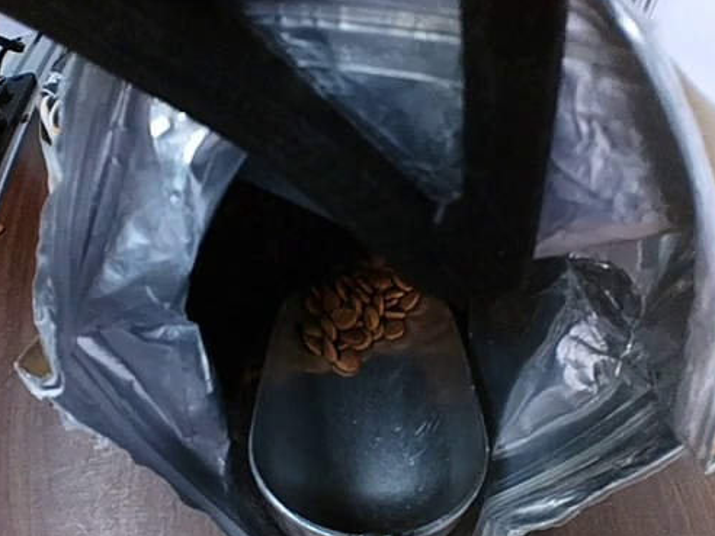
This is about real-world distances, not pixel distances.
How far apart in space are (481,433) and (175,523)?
0.15 metres

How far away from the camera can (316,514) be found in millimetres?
93

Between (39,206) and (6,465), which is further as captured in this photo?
(39,206)

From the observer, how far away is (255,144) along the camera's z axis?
0.183 ft

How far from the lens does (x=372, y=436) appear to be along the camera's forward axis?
115 mm

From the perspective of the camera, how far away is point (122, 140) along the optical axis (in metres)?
0.08

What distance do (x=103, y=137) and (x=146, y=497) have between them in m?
0.17

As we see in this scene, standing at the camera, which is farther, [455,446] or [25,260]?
[25,260]

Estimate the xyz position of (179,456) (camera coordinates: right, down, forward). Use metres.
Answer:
(-0.040, 0.042, 0.100)

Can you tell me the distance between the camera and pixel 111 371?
0.09m

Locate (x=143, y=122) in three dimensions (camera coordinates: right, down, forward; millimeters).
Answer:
(-37, -25, 77)

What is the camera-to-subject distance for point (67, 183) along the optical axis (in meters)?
0.07

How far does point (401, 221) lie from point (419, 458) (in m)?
0.07

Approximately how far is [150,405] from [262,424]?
1.10 inches

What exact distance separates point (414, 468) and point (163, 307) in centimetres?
6.6

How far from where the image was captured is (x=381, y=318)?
14.9 centimetres

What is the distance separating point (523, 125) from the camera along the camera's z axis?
1.83 inches

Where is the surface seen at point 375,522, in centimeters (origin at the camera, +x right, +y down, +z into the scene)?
(0.4, 5.3, 9.3)

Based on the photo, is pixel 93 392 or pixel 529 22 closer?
pixel 529 22

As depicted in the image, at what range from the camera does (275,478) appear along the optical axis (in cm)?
10.0

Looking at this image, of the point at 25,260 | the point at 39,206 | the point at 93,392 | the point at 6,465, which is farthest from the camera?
the point at 39,206

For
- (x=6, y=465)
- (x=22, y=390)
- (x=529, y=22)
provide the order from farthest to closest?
(x=22, y=390) > (x=6, y=465) > (x=529, y=22)

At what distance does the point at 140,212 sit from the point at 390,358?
0.272 ft
